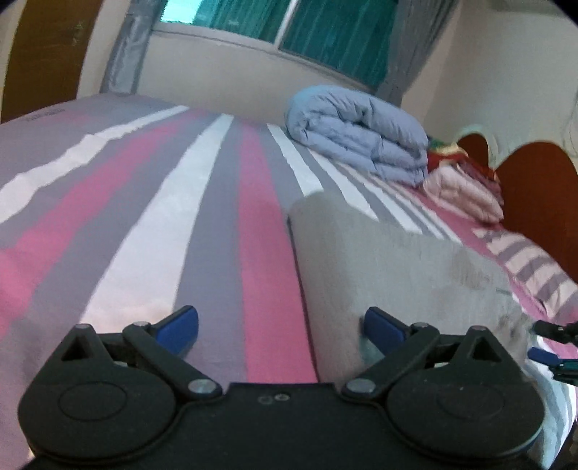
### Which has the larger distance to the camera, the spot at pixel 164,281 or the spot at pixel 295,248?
The spot at pixel 295,248

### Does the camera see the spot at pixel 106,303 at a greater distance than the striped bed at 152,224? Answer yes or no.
No

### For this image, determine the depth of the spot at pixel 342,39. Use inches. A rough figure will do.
53 inches

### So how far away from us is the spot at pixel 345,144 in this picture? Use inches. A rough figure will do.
32 inches

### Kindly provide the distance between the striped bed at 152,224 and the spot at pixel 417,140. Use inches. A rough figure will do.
36 inches

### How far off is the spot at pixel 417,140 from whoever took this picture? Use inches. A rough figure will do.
32 inches

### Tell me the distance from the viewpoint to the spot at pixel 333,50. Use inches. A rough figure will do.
54 inches

